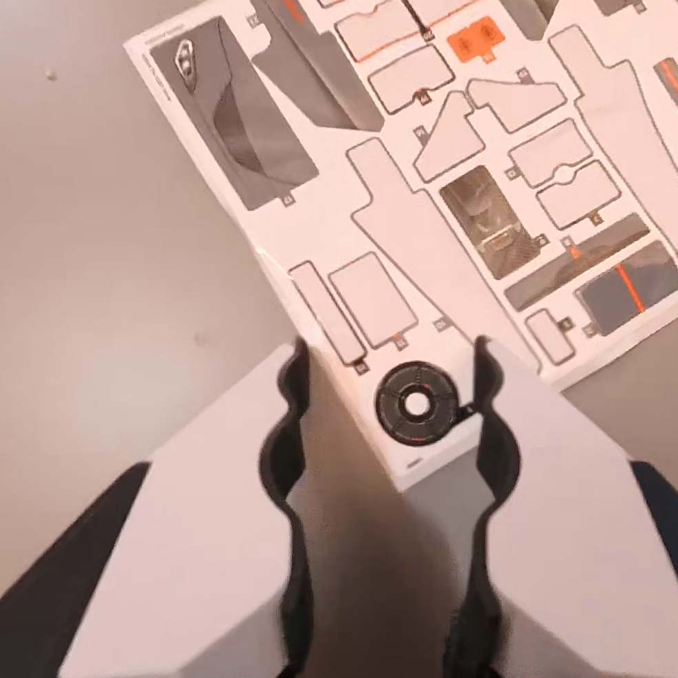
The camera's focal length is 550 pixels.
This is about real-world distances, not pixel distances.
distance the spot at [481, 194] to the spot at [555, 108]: 3.6 cm
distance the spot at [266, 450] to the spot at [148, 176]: 10.6 cm
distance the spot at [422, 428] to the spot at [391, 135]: 8.7 cm
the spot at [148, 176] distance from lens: 16.9 cm
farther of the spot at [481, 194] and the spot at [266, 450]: the spot at [481, 194]
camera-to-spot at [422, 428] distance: 15.2 cm
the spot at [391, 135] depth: 17.0 cm
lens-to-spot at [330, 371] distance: 15.6 cm
